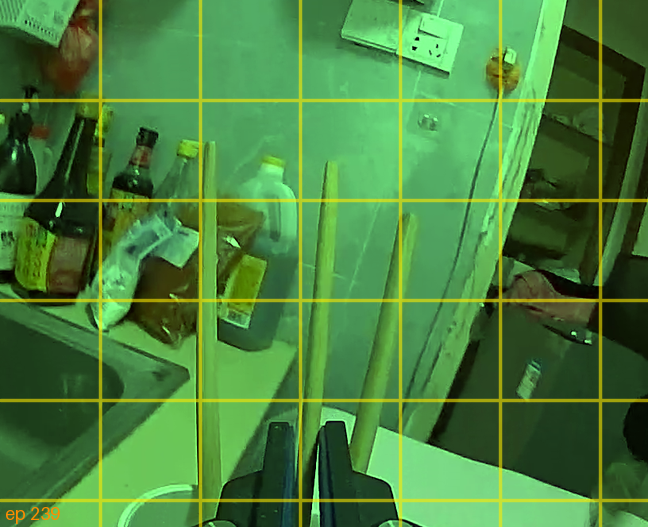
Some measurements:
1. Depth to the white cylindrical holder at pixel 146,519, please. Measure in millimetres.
112
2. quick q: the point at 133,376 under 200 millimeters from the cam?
No.
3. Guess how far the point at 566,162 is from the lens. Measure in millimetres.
1959
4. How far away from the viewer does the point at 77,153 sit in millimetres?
533
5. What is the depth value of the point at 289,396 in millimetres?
725
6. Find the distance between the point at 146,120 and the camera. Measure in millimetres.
713
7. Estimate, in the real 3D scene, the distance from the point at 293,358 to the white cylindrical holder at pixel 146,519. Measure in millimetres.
565
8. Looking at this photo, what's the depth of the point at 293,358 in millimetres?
674
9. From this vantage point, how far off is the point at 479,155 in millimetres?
689
